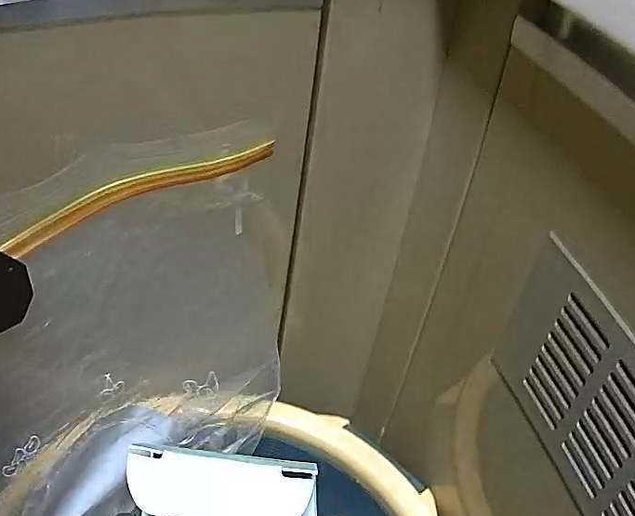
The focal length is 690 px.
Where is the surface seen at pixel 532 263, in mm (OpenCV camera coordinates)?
(98, 0, 308)

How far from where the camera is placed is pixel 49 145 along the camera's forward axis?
0.301 m

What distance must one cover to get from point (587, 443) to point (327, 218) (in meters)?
0.190

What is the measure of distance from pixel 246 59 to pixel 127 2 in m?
0.063

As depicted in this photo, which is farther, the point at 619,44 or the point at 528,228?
the point at 528,228

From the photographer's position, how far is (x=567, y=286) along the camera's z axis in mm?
288

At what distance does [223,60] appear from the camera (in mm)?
309

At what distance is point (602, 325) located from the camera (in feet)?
0.877

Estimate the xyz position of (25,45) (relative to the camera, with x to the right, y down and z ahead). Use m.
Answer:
(-0.119, -0.093, 0.266)

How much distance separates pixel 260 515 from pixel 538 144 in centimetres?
22.9

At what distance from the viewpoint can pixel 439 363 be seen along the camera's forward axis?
1.323 feet

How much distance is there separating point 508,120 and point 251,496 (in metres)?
0.242

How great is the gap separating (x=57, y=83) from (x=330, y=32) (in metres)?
0.127

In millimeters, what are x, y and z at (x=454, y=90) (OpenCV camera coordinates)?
(71, -87, 349)

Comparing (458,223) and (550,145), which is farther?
(458,223)

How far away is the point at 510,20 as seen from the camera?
0.294 metres

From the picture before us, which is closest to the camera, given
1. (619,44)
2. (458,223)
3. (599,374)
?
(619,44)

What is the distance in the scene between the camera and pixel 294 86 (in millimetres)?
332

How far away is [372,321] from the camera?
469 millimetres

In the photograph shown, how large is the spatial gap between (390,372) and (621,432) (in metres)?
0.222

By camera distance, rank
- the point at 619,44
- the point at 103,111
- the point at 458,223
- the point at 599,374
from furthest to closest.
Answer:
the point at 458,223, the point at 103,111, the point at 599,374, the point at 619,44

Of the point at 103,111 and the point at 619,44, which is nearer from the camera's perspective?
the point at 619,44

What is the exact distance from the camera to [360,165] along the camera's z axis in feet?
1.242
